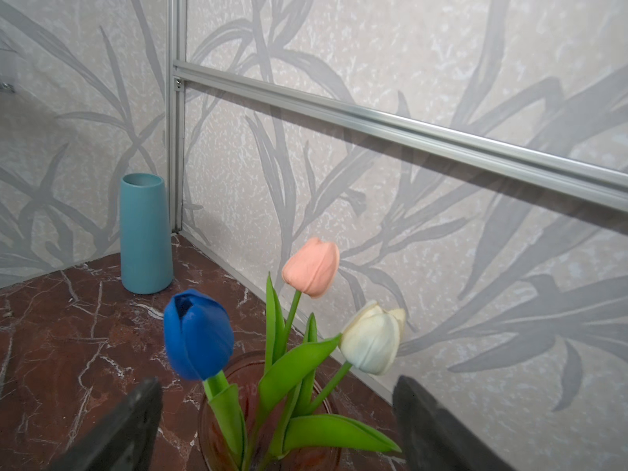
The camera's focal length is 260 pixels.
To drag a cursor across this photo from the white tulip located at (x=372, y=338) to the blue tulip located at (x=199, y=334), which way would you move the mouse, right or left?
A. right B. left
Answer: B.
With only the camera's flash lighting them and equally reflective surfaces, which should I tell someone will look brighter, the blue tulip located at (x=199, y=334) or the pink tulip located at (x=311, y=267)?
A. the blue tulip B. the pink tulip
Answer: A.
Sweeping the white tulip located at (x=372, y=338) away from the blue tulip located at (x=199, y=334) means moving it which way in the image, left or right?
A. right B. left
Answer: A.
Turn the image a quarter turn anticlockwise: which of the white tulip located at (x=372, y=338) or the pink tulip located at (x=311, y=267) is then nearer the right-hand edge?
A. the pink tulip B. the white tulip
Answer: B.
